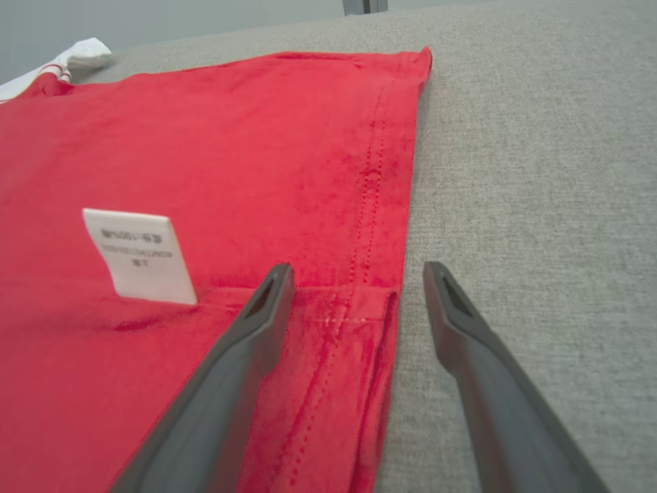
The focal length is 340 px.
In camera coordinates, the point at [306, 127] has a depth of 16.6 cm.
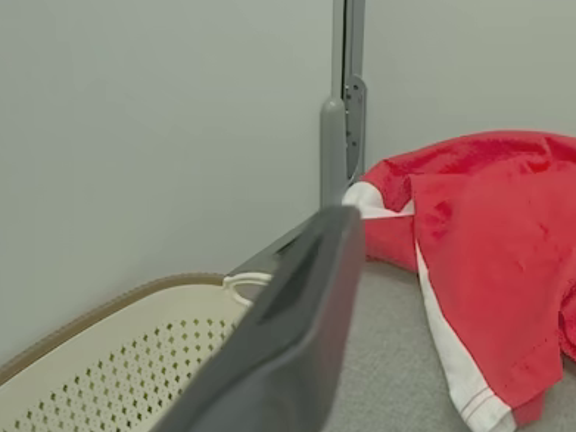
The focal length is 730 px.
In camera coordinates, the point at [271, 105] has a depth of 88.3 cm.
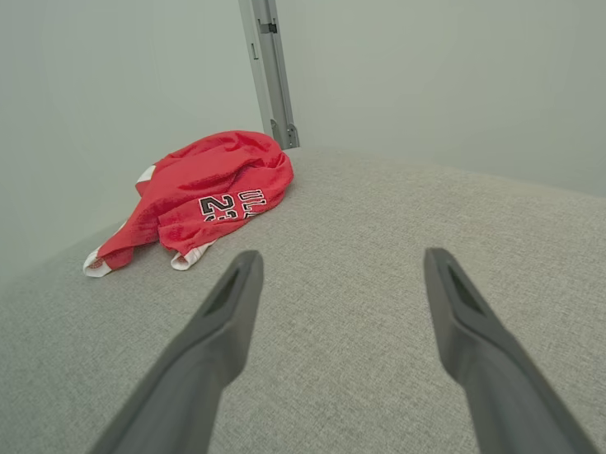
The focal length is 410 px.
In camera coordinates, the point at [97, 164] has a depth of 79.0 cm.
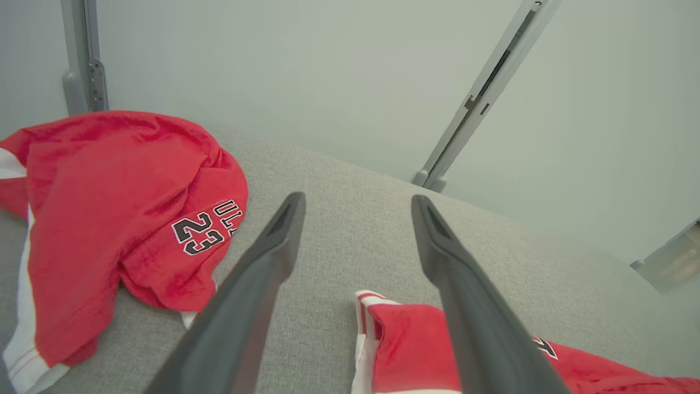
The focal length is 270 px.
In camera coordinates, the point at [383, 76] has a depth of 71.1 cm.
